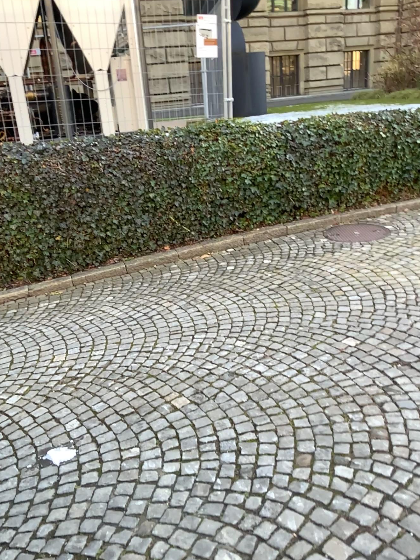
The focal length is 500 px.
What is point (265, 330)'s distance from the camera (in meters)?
4.00

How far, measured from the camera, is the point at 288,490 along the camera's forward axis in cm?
230

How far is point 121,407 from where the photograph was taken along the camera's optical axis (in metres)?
3.20

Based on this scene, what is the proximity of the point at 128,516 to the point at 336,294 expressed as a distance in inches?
112

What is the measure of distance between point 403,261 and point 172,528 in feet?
12.2

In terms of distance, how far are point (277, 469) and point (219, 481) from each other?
0.28 m

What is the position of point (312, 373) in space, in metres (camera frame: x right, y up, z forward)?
(0.67, -0.61, 3.30)

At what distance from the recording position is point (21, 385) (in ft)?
12.0

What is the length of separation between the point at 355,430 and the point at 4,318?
3.62 m

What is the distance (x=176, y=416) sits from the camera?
9.92ft

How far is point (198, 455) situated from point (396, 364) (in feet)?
4.80

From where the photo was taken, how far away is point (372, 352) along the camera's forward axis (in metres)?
3.48

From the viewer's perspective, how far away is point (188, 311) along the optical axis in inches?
179

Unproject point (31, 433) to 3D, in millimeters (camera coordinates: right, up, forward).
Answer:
(-1077, -924, 3058)

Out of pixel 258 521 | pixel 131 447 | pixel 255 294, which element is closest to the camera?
pixel 258 521

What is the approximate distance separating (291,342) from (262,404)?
0.84 meters

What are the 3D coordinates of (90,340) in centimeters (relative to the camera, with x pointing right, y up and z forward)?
(-100, -51, 424)

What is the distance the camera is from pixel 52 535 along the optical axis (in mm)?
2236

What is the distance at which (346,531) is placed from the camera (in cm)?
206

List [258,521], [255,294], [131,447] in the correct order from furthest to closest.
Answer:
[255,294], [131,447], [258,521]

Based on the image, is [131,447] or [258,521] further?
[131,447]

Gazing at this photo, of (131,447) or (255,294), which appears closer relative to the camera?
(131,447)
